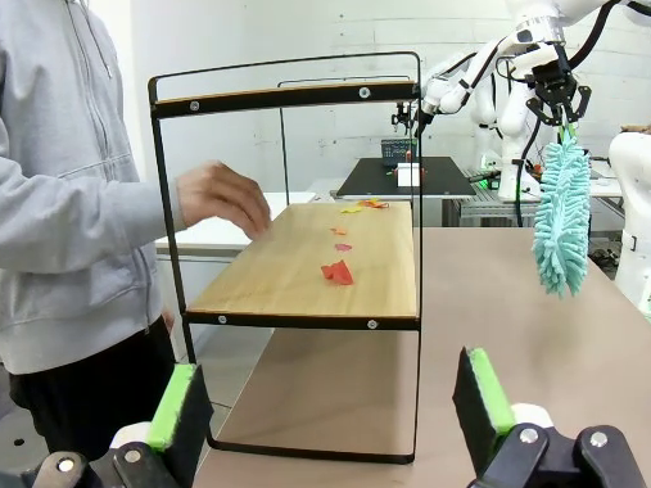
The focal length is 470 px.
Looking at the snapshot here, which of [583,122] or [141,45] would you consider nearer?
[141,45]

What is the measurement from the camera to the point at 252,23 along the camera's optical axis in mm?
3299

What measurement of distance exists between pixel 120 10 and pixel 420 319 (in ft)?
6.375

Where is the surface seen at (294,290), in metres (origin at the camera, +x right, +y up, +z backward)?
(-0.028, -0.043, -0.423)

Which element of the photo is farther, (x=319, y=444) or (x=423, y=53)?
(x=423, y=53)

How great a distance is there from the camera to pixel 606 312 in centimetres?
65.6

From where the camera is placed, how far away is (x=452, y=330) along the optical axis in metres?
0.658

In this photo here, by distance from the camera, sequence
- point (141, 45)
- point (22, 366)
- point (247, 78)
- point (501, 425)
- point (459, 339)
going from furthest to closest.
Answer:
1. point (247, 78)
2. point (141, 45)
3. point (459, 339)
4. point (22, 366)
5. point (501, 425)

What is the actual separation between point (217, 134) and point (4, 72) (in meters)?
2.380

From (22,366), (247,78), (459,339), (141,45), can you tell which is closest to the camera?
(22,366)

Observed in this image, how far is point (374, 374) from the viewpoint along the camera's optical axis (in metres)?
0.565

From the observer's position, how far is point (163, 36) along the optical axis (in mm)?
2002

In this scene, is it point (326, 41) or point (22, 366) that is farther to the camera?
point (326, 41)

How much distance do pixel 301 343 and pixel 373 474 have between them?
0.892 ft

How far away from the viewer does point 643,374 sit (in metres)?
0.490

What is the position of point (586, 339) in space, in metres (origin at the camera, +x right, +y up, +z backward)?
(0.378, -0.140, -0.592)

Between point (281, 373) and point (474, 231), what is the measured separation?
68.3cm

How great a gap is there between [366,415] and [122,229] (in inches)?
13.01

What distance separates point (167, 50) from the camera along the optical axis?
6.742 feet

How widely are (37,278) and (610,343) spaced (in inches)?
30.21

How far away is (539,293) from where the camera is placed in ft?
2.461

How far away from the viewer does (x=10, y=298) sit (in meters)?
0.471

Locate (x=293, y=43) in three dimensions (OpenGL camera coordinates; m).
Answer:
(-0.232, 1.544, -3.348)
